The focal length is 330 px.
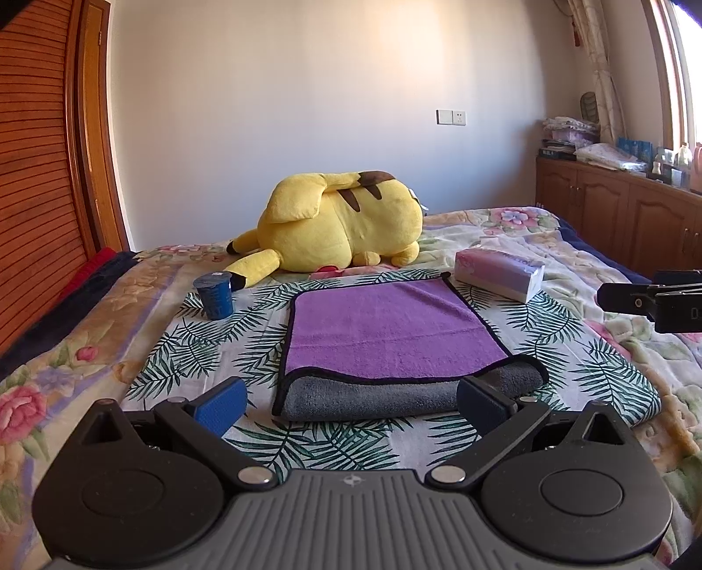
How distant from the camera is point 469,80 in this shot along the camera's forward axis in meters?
1.412

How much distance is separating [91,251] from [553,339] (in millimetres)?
1066

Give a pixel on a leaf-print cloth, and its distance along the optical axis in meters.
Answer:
[189,351], 0.430 meters

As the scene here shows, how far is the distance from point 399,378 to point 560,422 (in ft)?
0.870

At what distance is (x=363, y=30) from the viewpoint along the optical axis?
4.110 ft

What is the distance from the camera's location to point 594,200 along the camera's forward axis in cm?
122.7

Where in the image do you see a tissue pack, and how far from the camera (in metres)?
[500,272], 0.516 metres

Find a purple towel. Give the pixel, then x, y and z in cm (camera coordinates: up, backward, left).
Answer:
(386, 329), at (-3.6, -45.1, -4.5)

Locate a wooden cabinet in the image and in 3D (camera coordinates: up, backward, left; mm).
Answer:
[623,211], at (413, -1039, -1199)

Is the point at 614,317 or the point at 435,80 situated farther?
the point at 435,80

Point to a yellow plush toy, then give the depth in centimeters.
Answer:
[342,219], 70.2 centimeters

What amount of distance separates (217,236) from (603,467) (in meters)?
1.872

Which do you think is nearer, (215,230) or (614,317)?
(614,317)

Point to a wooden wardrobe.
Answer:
(40, 176)

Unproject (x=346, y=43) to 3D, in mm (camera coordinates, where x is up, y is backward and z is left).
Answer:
(1336, -1283, 38)

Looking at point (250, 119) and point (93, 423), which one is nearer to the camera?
point (93, 423)

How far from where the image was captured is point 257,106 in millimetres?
1390

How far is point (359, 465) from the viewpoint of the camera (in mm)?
258

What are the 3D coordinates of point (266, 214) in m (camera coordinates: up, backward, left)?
(0.186, -0.648, 0.183)

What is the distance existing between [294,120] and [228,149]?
373 mm

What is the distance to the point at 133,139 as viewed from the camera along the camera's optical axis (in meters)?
1.338

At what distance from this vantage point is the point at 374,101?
144.7 centimetres

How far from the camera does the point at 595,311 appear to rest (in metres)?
0.493
